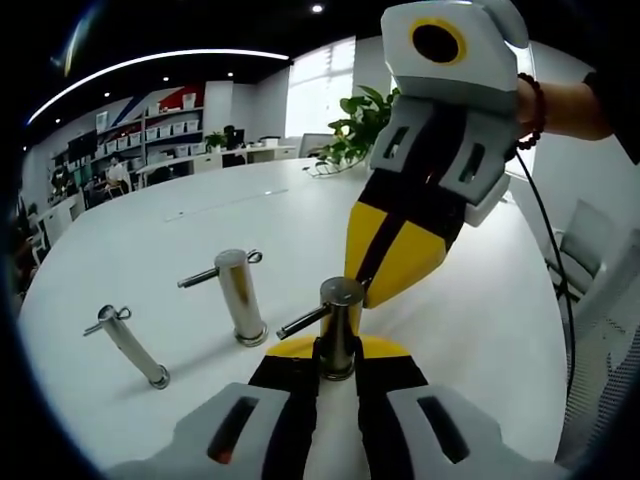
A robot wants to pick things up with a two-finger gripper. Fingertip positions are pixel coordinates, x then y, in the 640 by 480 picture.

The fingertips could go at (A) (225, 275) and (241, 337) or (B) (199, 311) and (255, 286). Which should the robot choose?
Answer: A

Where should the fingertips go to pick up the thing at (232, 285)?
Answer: [[167, 319], [294, 283]]

